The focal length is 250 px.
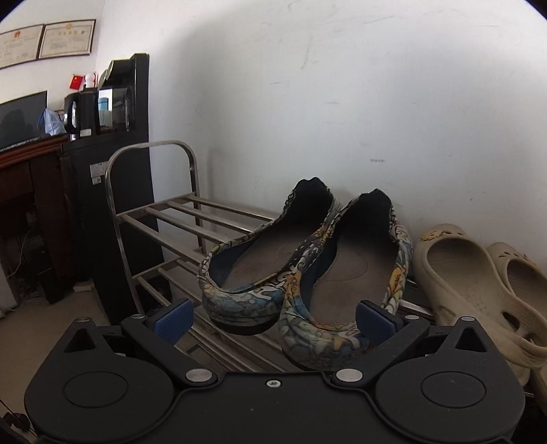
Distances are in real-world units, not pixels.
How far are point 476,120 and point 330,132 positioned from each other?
250mm

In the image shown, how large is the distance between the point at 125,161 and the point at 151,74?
1.086ft

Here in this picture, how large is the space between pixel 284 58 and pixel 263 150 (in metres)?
0.20

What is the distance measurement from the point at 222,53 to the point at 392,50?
39.9 cm

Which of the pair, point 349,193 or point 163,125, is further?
point 163,125

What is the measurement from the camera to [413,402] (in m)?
0.04

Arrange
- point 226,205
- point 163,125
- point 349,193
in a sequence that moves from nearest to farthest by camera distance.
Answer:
1. point 349,193
2. point 226,205
3. point 163,125

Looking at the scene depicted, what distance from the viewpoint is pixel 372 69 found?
32.3 centimetres

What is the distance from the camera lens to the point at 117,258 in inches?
32.42

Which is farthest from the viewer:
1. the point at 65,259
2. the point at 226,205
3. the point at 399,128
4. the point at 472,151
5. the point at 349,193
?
the point at 65,259

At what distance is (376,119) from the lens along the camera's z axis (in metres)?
0.35

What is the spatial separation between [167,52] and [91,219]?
61.4cm

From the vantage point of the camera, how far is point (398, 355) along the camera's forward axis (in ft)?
0.21

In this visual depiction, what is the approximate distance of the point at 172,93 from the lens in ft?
2.14

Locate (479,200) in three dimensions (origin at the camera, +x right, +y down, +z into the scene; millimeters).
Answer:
(298, -58, 287)

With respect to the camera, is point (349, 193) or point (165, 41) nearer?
point (349, 193)

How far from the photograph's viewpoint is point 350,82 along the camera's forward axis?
35.4 centimetres

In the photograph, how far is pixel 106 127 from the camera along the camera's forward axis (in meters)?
0.70

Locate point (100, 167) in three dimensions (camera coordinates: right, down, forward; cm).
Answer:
(-58.7, -24.6, 69.2)

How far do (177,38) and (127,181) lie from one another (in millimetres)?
516

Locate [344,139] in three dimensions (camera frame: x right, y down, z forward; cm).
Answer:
(11.5, -17.1, 39.9)

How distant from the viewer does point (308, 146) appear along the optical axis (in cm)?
44.7

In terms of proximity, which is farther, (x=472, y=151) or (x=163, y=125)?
(x=163, y=125)
